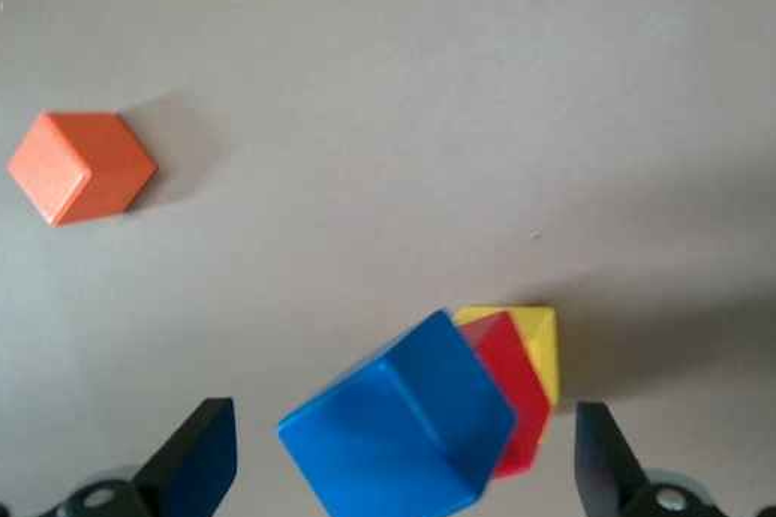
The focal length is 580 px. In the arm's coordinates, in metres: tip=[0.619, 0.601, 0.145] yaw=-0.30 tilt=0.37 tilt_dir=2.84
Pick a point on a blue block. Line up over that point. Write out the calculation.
Blue block: pixel (397, 444)
Where the gripper would land: (412, 417)
Gap right in the picture ≈ 0.002 m
Gap up in the picture ≈ 0.000 m
Picture right, in the arm's axes = (cos(yaw), sin(yaw)) = (cos(-0.30), sin(-0.30)) = (0.955, -0.296)
Picture up, in the arm's axes = (-sin(yaw), cos(yaw)) = (0.296, 0.955)
Move = gap right × picture right + gap up × picture up = 0.002 × (0.955, -0.296) + 0.000 × (0.296, 0.955) = (0.002, -0.001) m
New position = tip + move = (0.619, 0.601) + (0.002, -0.001) = (0.621, 0.600) m
Distance to move = √(0.002² + (-0.001)²) = 0.002 m
Lined up before the move (within 0.02 m)? 0.002 < 0.02, so yes
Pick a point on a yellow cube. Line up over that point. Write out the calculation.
Yellow cube: pixel (534, 322)
Where the gripper would land: (412, 417)
Gap right in the picture ≈ 0.007 m
Gap up in the picture ≈ -0.009 m, ignoring height (the point only appears above the landing spot because of the viewpoint)
Picture right, in the arm's axes = (cos(yaw), sin(yaw)) = (cos(-0.30), sin(-0.30)) = (0.955, -0.296)
Picture up, in the arm's axes = (-sin(yaw), cos(yaw)) = (0.296, 0.955)
Move = gap right × picture right + gap up × picture up = 0.007 × (0.955, -0.296) + (-0.009) × (0.296, 0.955) = (0.004, -0.011) m
New position = tip + move = (0.619, 0.601) + (0.004, -0.011) = (0.623, 0.590) m
Distance to move = √(0.004² + (-0.011)²) = 0.012 m
Lined up before the move (within 0.02 m)? 0.012 < 0.02, so yes
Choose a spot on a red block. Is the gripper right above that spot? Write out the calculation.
Red block: pixel (495, 339)
Where the gripper would land: (412, 417)
Gap right in the picture ≈ 0.005 m
Gap up in the picture ≈ 0.003 m
Picture right, in the arm's axes = (cos(yaw), sin(yaw)) = (cos(-0.30), sin(-0.30)) = (0.955, -0.296)
Picture up, in the arm's axes = (-sin(yaw), cos(yaw)) = (0.296, 0.955)
Move = gap right × picture right + gap up × picture up = 0.005 × (0.955, -0.296) + 0.003 × (0.296, 0.955) = (0.006, 0.001) m
New position = tip + move = (0.619, 0.601) + (0.006, 0.001) = (0.625, 0.602) m
Distance to move = √(0.006² + 0.001²) = 0.006 m
Lined up (within 0.02 m)? 0.006 < 0.02, so yes
